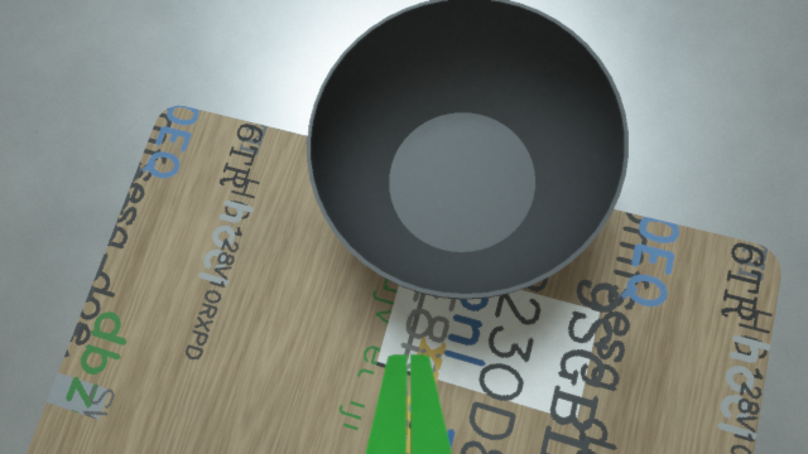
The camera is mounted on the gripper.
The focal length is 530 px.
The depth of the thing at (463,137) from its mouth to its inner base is 45 millimeters.
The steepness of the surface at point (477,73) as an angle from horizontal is 54 deg.
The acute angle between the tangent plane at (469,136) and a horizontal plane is 0 deg.
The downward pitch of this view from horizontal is 77 deg.
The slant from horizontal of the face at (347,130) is 67 deg.
